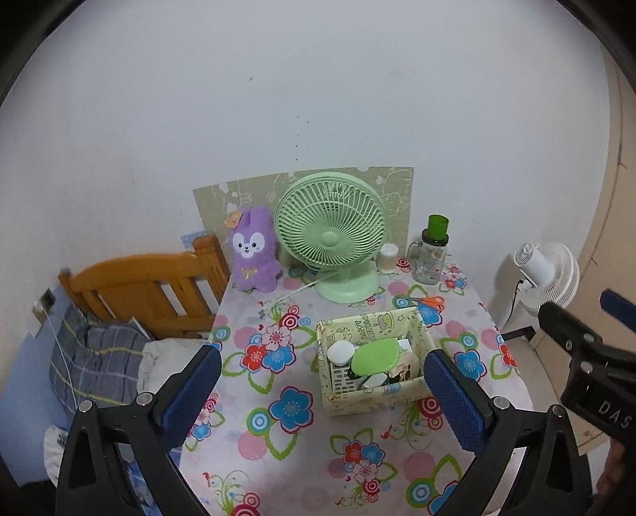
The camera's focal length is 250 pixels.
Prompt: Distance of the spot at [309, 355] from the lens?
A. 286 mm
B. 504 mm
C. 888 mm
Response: B

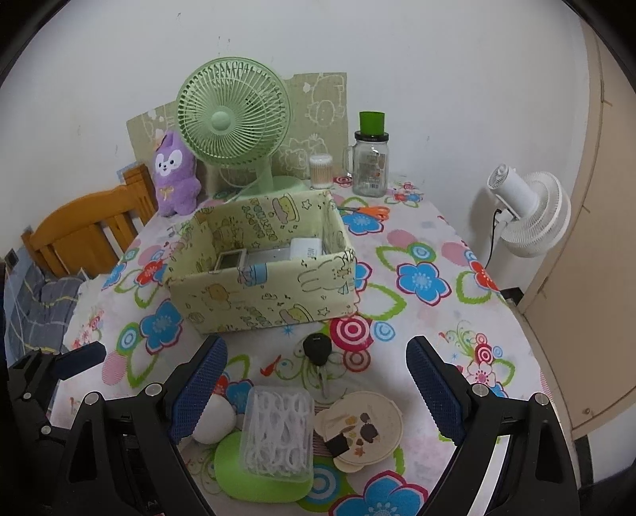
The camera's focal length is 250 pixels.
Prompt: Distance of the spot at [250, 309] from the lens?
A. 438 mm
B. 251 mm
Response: B

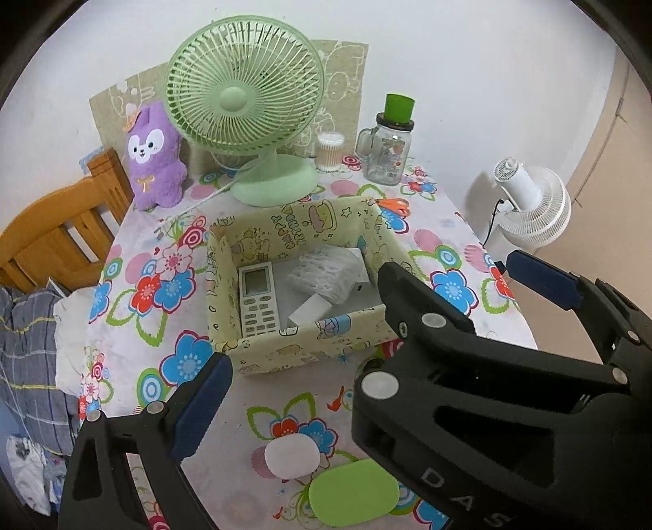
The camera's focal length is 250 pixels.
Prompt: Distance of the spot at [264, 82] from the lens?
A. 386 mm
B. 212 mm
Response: B

